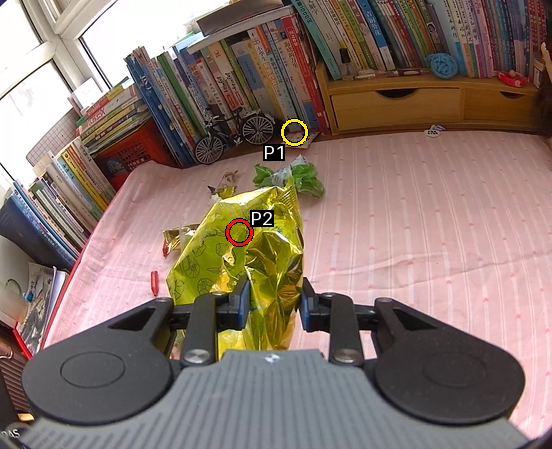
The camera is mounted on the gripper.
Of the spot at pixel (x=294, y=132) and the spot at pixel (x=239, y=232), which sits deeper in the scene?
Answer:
Looks like the spot at pixel (x=294, y=132).
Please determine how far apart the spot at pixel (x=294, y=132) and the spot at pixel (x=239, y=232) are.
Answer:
Somewhere around 38.7cm.
